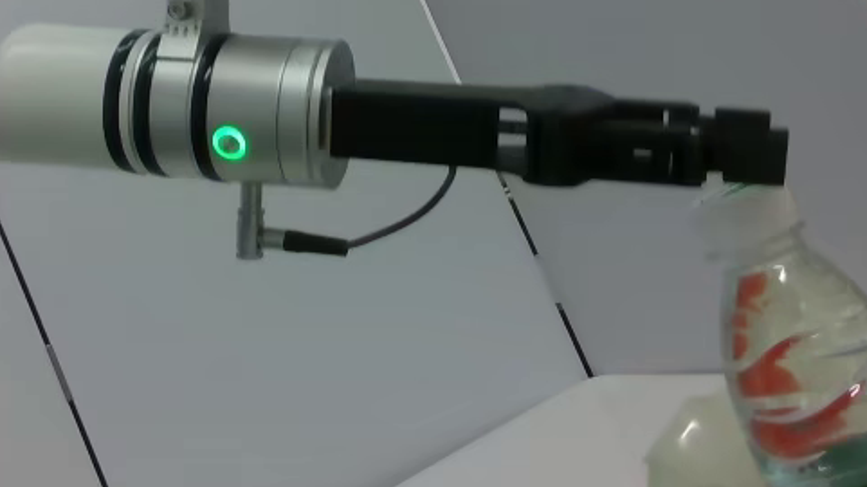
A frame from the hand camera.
[request] If pixel rows were numbered from the bottom of the photo upward, which of the bottle at (797, 341) or the cap at (734, 215) would sit on a higher-numbered row?
(1) the cap
(2) the bottle
[reply] (1) the cap
[request] Sliding a ruler held flat across the picture from its top edge downward, which of the cap at (734, 215) or the bottle at (797, 341) does the ruler reach first?
(1) the cap
(2) the bottle
[reply] (1) the cap
